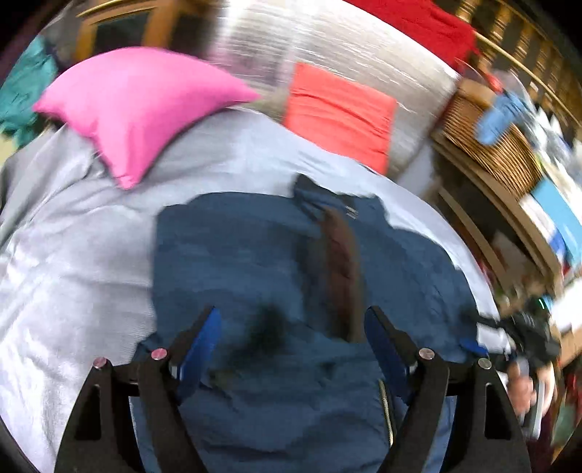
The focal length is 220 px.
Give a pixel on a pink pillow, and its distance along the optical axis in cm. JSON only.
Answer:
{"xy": [134, 105], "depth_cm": 20.0}

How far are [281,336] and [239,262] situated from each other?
7.5 centimetres

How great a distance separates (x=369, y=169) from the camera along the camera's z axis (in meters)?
0.633

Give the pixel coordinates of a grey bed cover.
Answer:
(66, 255)

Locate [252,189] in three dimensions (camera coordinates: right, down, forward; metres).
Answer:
(-0.066, -0.104, 0.374)

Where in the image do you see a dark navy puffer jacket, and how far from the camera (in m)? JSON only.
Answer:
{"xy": [254, 255], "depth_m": 0.208}

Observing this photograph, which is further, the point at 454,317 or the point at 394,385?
the point at 454,317

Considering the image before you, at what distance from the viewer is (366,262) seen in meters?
0.301

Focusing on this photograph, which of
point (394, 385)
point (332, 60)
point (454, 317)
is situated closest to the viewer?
point (394, 385)

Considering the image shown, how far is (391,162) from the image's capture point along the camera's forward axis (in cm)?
87.9

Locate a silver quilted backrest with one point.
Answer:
(327, 47)

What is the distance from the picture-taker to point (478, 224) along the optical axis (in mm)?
726

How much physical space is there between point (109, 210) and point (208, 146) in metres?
0.221

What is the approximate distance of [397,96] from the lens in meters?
0.663

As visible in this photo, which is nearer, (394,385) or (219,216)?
(394,385)

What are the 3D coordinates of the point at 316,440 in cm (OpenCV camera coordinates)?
(2.1, 16.0, 13.4)

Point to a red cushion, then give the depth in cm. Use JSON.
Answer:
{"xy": [338, 112], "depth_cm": 63.1}

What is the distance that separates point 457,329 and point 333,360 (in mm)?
253

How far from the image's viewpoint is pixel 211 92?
309 mm

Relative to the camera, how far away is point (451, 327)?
0.894ft

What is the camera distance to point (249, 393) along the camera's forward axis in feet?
0.495

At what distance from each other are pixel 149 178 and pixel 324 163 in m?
0.383
